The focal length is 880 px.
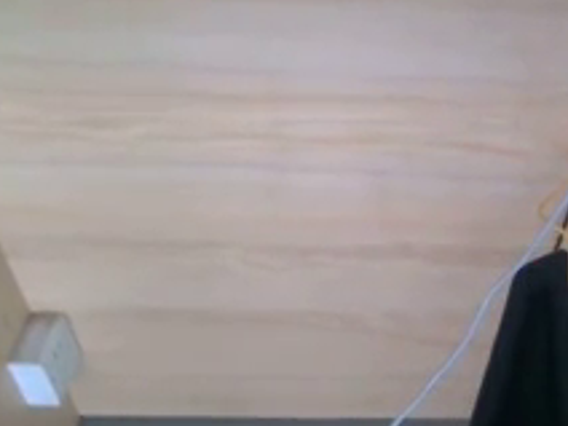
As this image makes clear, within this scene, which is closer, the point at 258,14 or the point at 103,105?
the point at 258,14

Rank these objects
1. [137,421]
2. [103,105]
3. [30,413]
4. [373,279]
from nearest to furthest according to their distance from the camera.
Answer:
[103,105], [373,279], [30,413], [137,421]

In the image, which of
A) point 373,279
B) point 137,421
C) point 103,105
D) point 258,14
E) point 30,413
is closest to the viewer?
point 258,14

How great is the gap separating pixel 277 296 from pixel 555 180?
36.9 cm

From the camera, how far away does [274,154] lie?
0.973 meters

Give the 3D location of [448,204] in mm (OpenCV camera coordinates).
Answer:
(177, -9, 974)

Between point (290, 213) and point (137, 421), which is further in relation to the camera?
point (137, 421)

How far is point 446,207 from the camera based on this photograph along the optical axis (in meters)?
0.977

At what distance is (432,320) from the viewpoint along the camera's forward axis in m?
1.092

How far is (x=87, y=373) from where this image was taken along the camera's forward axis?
49.26 inches

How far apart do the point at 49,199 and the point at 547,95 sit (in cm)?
54.8

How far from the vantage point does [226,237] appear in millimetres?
1061

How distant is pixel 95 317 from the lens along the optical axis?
3.863 feet

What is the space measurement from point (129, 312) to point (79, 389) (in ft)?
0.596

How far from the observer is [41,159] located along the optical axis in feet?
3.383

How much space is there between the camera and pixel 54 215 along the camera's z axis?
42.52 inches

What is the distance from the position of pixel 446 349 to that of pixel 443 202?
9.45 inches

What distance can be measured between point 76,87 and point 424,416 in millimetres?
603

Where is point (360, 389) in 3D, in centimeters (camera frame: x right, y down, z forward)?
(10.0, 23.8, 120.1)

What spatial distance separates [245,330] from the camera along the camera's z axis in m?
1.155

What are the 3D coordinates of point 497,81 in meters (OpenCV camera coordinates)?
(0.204, -0.128, 0.867)

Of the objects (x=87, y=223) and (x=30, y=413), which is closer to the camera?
(x=87, y=223)

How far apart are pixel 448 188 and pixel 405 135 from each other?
0.080 metres
